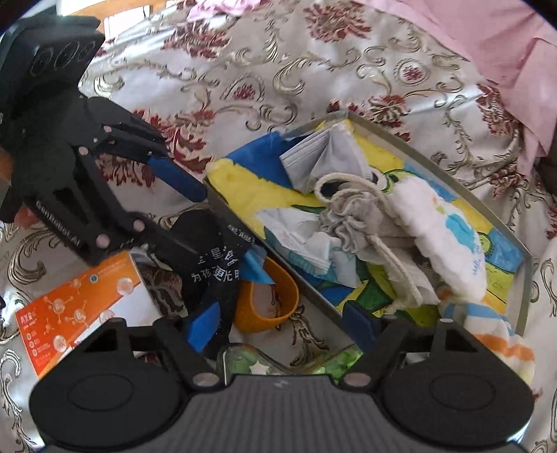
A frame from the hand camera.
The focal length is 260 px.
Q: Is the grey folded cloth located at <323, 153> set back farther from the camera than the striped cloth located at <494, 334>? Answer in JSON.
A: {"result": true}
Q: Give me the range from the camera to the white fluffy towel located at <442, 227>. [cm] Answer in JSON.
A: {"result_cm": 17.8}
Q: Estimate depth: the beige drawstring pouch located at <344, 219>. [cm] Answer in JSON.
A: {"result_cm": 17.8}
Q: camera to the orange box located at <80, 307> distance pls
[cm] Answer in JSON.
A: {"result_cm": 14.5}
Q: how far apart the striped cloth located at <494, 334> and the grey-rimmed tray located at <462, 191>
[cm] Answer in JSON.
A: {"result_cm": 22.1}
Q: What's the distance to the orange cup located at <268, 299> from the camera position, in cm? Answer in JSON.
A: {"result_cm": 19.2}
